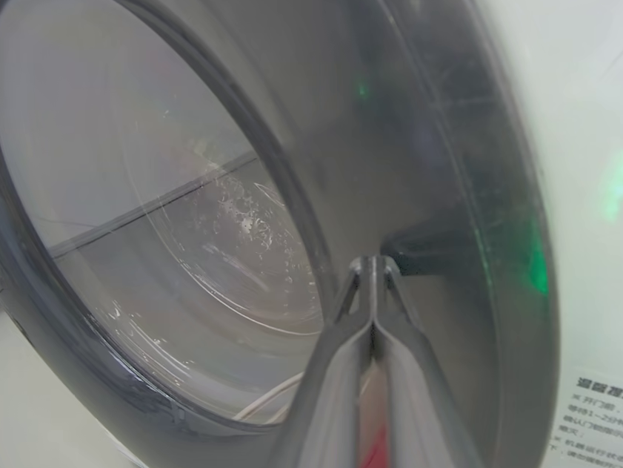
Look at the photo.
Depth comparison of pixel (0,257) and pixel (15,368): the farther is pixel (15,368).
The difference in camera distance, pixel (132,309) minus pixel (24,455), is -11.6 in.
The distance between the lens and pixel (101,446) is 24.7 in.
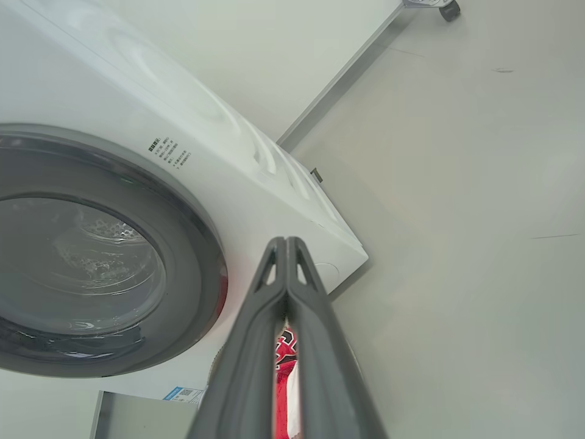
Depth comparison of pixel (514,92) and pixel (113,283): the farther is pixel (514,92).
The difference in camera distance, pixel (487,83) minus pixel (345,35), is -12.3 in.
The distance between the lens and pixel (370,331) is 22.1 in.
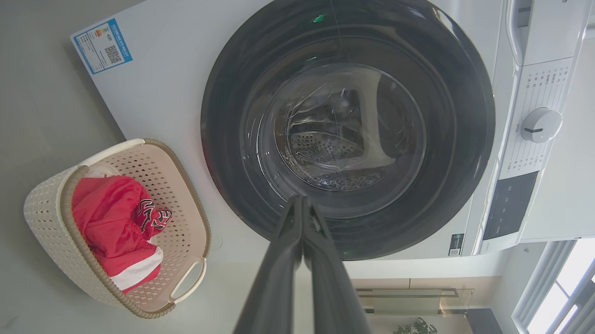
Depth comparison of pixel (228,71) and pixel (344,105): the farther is pixel (344,105).
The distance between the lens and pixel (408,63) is 13.8 in.
